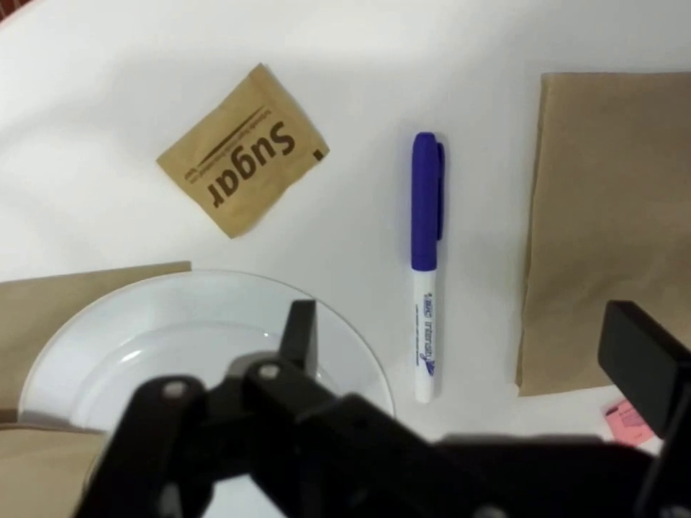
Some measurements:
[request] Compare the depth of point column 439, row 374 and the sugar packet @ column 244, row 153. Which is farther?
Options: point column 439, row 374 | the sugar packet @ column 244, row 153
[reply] point column 439, row 374
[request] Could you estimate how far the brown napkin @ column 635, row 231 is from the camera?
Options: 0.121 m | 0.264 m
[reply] 0.264 m
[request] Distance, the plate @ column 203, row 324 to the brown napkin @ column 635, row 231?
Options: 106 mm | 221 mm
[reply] 221 mm
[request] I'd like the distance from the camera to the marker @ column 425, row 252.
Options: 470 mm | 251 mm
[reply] 251 mm
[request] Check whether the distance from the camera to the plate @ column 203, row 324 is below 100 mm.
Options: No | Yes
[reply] No
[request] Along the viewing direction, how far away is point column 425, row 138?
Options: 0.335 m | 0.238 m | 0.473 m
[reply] 0.238 m
